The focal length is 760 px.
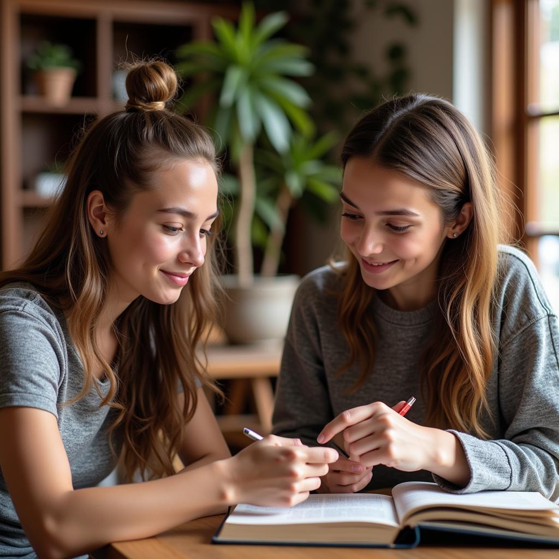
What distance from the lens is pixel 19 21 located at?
3.88m

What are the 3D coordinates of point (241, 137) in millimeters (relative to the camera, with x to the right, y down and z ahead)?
(-167, -623, 3330)

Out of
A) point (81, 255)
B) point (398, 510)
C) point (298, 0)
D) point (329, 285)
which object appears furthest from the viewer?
point (298, 0)

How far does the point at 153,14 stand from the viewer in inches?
146

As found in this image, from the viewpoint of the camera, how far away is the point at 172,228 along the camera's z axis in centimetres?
127

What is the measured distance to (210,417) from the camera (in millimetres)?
1478

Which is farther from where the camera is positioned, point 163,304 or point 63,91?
point 63,91

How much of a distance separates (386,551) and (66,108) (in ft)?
10.5

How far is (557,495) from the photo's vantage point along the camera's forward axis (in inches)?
50.2

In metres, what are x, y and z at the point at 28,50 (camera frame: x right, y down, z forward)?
(-1.31, -1.20, 3.96)

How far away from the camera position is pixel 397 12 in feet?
10.9

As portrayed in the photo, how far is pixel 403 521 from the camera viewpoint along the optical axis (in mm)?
1019

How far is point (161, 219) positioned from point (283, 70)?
89.5 inches

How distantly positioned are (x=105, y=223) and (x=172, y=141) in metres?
0.19

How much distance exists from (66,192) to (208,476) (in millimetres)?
572

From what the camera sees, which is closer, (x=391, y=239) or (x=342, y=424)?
(x=342, y=424)

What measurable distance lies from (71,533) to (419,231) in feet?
2.48

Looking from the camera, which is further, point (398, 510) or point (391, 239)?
point (391, 239)

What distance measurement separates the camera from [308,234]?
13.7ft

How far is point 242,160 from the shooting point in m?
3.39

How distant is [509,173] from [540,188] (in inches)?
5.4

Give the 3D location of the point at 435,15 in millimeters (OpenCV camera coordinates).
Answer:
(644, -1087, 3115)

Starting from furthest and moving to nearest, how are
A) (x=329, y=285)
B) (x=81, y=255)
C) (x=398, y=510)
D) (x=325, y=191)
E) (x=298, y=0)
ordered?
1. (x=298, y=0)
2. (x=325, y=191)
3. (x=329, y=285)
4. (x=81, y=255)
5. (x=398, y=510)
